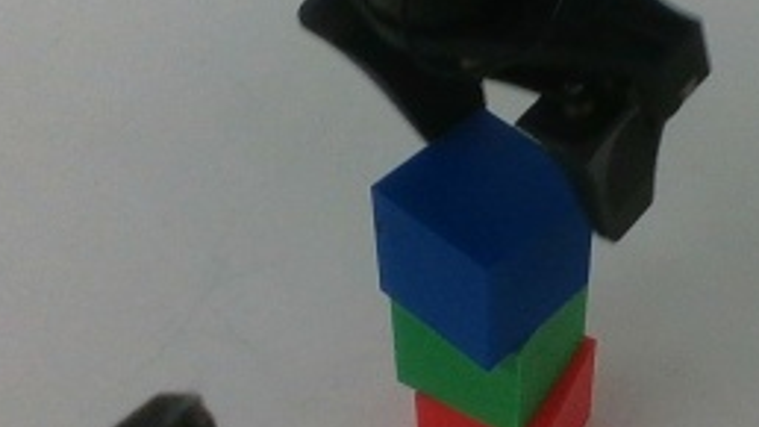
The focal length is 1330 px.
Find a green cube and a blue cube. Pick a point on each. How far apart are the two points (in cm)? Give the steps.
Green cube: at (495, 393), depth ≈ 43.5 cm
Blue cube: at (483, 231), depth ≈ 38.1 cm
Offset in the image plane ≈ 5.7 cm
Depth offset = 43.5 − 38.1 = 5.4 cm
Straight-line distance = √(offset in the image plane² + depth offset²) = √(5.7² + 5.4²) = 7.9 cm
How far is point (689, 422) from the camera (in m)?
0.518
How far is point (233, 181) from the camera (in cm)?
59.6
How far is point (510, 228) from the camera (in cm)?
38.2
